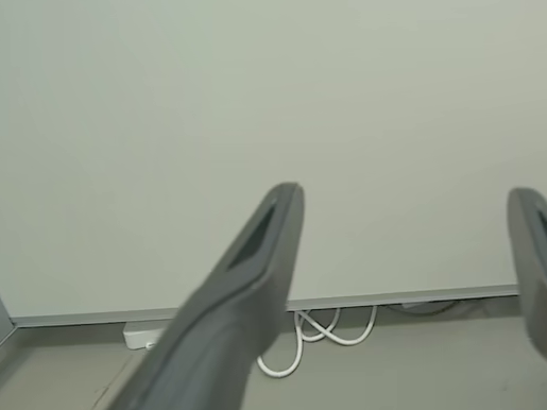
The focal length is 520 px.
Which is closer to where the photo was taken from, the spot at (465, 149) or the spot at (201, 347)? spot at (201, 347)
Find which of the spot at (372, 336) and the spot at (525, 398) lies farther from the camera. spot at (372, 336)
Tell me the distance between the camera and the spot at (482, 181). (in cm) Digits only. 68.3
If you stretched a string from the spot at (482, 181) straight to the spot at (201, 347), how long would it be, in cm? Digits only. 67.6
What is the depth value of the spot at (448, 120), in cm? Digits only. 65.4
